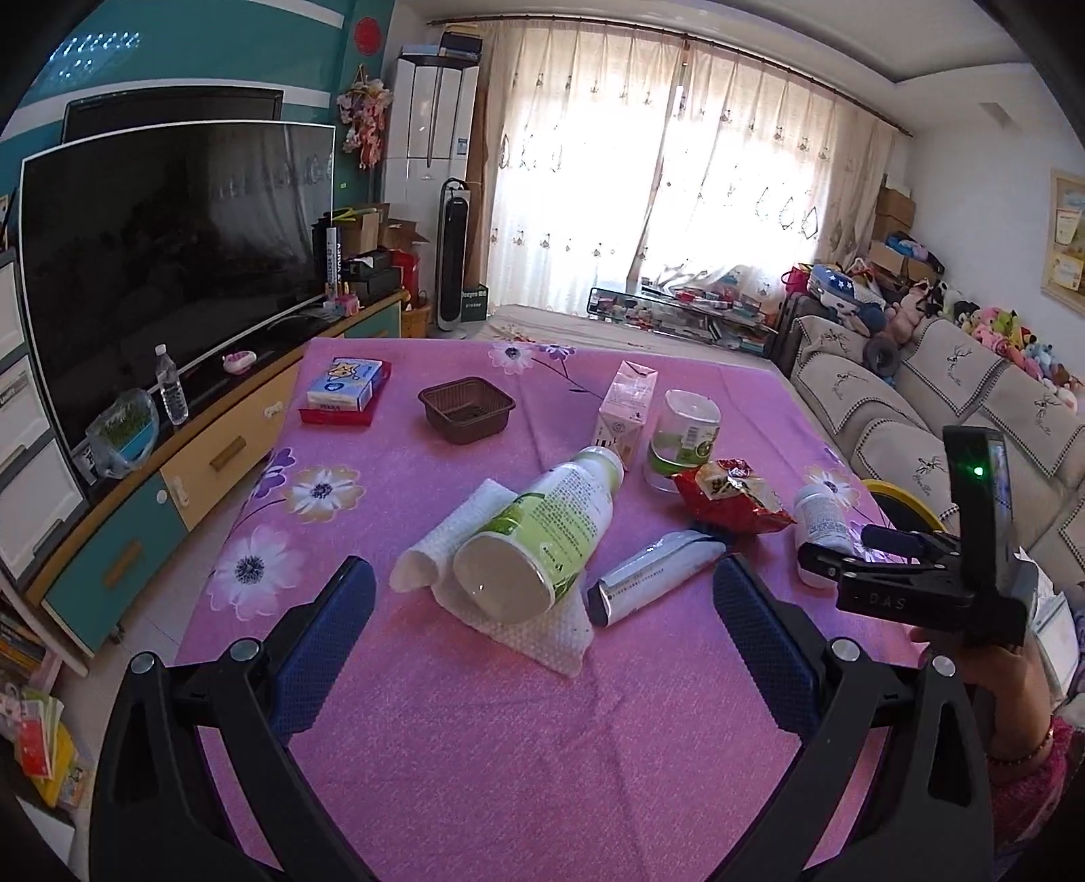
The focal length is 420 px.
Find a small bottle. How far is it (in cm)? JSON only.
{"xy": [525, 558], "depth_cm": 17.8}
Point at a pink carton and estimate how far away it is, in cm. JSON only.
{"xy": [623, 412], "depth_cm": 33.2}
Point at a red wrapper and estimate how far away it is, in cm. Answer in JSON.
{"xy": [725, 494], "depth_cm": 27.2}
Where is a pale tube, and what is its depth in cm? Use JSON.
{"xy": [664, 564], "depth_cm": 23.8}
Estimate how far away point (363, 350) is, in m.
0.445
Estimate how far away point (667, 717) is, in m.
0.178
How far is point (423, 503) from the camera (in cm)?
28.9
